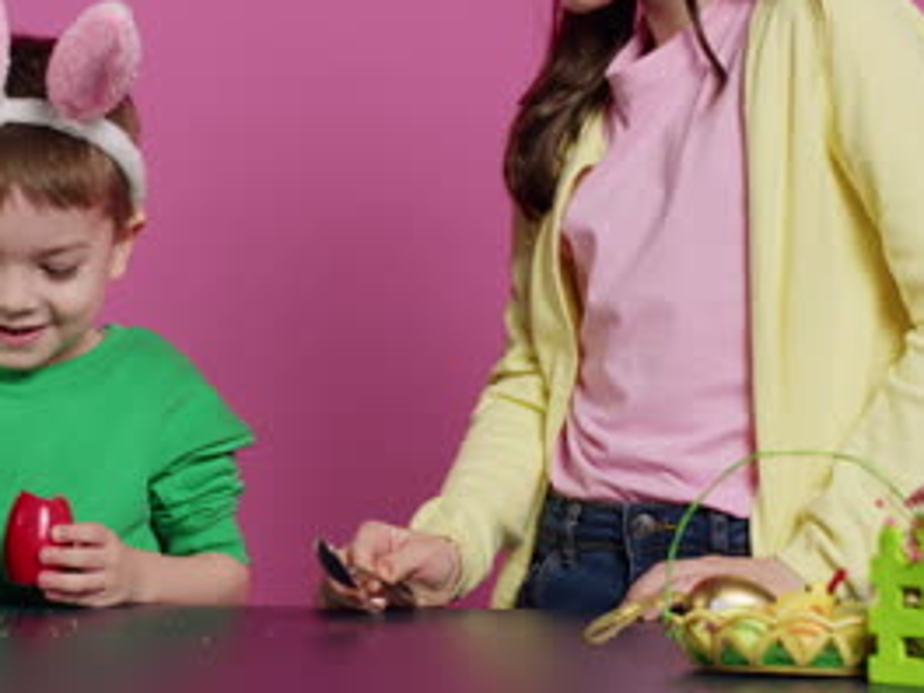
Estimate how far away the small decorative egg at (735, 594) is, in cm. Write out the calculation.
Endpoints: (686, 604), (767, 591)
Physical span ≈ 4.6 cm
Span in the image = sqrt((767 - 686)^2 + (604 - 591)^2) = 82 px
Focal length ≈ 2610 px
Depth = focal length * physical span / span in the image = 2610 * 4.6 / 82 = 146.4 cm
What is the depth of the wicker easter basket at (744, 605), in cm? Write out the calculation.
Endpoints: (632, 611), (866, 611)
Physical span ≈ 12.6 cm
Span in the image = 866 - 632 = 234 px
Depth = focal length * physical span / span in the image = 2610 * 12.6 / 234 = 140.5 cm
